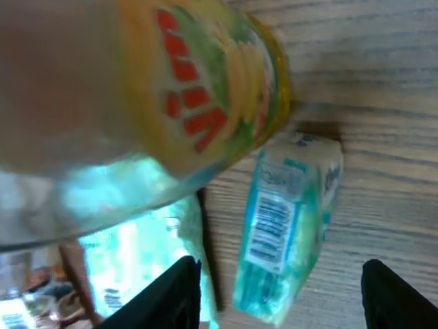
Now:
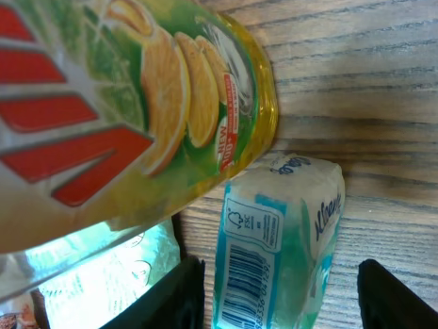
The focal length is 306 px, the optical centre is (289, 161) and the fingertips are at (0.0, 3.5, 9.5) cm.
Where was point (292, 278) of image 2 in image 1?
[307, 221]
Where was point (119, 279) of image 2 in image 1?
[151, 234]
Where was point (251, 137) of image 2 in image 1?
[273, 118]
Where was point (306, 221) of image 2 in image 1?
[320, 179]
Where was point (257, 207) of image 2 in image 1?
[285, 168]
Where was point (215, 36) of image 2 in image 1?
[254, 39]
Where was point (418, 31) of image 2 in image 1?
[406, 39]
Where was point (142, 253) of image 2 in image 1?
[176, 211]
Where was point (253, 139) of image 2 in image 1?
[274, 120]
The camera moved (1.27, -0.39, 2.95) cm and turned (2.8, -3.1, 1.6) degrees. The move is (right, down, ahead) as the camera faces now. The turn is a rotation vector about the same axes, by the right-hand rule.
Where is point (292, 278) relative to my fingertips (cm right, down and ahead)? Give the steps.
In image 1: (307, 221)
Lens distortion: small
With the camera's turn undone = (307, 221) rotated by (-2.8, 3.1, -1.6) degrees = (326, 236)
Disparity in y = 236 - 278 = -42 px
Pixels from centre = 236 - 161 = 75 px
Depth = (focal length * move down - pixels from centre * move ahead) / disparity = (306 * (-0.39) - 75 * 2.95) / (-42) = (-119.34 - 221.25) / (-42) = -340.59 / (-42) = 8.1 cm
Right of the camera = (x - centre x) * depth / focal length = (292 - 289) * 8.1 / 306 = 0.1 cm
Down from the camera = (y - centre y) * depth / focal length = (278 - 161) * 8.1 / 306 = 3.1 cm
Offset = (right, down, depth) - fingertips = (0.1, 3.1, 8.1) - (0.0, 3.5, 9.5) = (0.1, -0.4, -1.4) cm
Between the fingers? yes
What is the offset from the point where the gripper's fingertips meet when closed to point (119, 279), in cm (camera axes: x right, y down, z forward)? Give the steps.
In image 1: (151, 234)
Lens distortion: small
With the camera's turn undone = (151, 234) rotated by (-2.8, 3.1, -1.6) degrees = (171, 252)
Disparity in x = 171 - 119 = 52 px
Pixels from centre = 171 - 289 = -118 px
Depth = (focal length * move right - pixels from centre * move ahead) / disparity = (306 * 1.27 - (-118) * 2.95) / 52 = (388.62 - (-348.1)) / 52 = 736.72 / 52 = 14.2 cm
Right of the camera = (x - centre x) * depth / focal length = (119 - 289) * 14.2 / 306 = -7.9 cm
Down from the camera = (y - centre y) * depth / focal length = (279 - 161) * 14.2 / 306 = 5.5 cm
Offset = (right, down, depth) - fingertips = (-7.9, 5.5, 14.2) - (0.0, 3.5, 9.5) = (-7.9, 2.0, 4.7) cm
Between the fingers? no
